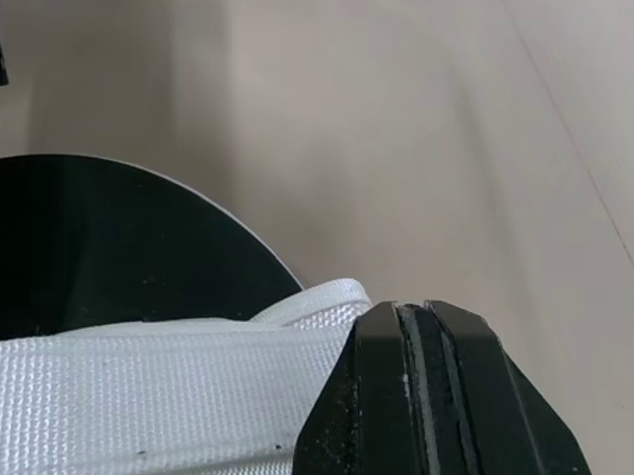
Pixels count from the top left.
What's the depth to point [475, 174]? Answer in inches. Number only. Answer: 7.9
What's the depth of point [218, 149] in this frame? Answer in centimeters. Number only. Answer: 18.5
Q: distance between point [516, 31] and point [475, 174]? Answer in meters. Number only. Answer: 0.087
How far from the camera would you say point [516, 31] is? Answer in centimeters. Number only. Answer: 24.2
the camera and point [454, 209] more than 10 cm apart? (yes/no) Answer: yes
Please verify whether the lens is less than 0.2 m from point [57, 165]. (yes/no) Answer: yes
